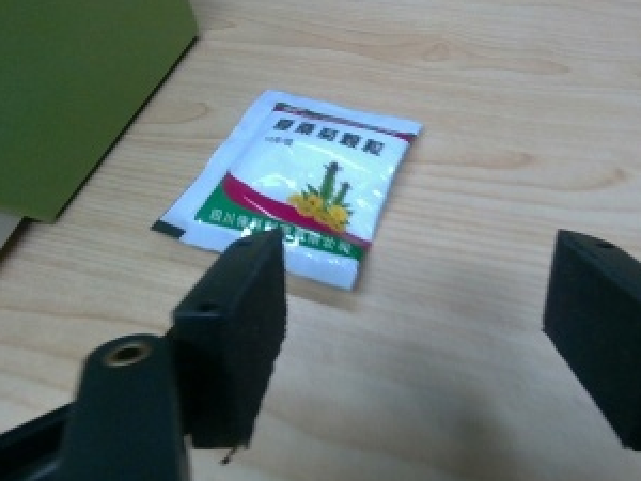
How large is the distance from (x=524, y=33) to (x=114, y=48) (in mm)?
178

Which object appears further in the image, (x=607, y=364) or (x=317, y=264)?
(x=317, y=264)

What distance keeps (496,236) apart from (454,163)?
0.115 ft

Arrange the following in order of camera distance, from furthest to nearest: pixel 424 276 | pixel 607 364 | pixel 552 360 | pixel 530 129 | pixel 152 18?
pixel 152 18
pixel 530 129
pixel 424 276
pixel 552 360
pixel 607 364

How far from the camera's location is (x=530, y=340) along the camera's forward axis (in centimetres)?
12.9

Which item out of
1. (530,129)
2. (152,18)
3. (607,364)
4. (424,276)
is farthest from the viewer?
(152,18)

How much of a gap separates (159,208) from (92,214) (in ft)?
0.080

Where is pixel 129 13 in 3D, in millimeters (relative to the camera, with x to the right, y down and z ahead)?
(-74, -89, 190)

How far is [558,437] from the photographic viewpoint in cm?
11.5

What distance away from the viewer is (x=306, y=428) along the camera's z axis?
126mm

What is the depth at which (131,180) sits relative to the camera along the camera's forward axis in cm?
18.7

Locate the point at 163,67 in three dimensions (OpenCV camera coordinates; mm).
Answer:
(-69, -77, 215)

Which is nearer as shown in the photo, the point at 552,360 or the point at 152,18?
the point at 552,360

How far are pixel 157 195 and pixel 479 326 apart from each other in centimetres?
12.5

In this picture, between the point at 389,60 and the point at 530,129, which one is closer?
the point at 530,129

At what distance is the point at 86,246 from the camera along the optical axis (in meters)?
0.171

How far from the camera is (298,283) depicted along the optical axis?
152 mm

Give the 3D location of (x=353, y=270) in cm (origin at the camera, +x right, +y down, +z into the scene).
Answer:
(1.1, 0.9, 14.5)

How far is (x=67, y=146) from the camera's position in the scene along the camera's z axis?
0.175m

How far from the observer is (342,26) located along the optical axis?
23.0cm

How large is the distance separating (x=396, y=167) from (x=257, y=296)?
100mm

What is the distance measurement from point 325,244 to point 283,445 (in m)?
0.061

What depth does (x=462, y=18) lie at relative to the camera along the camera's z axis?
0.729 feet
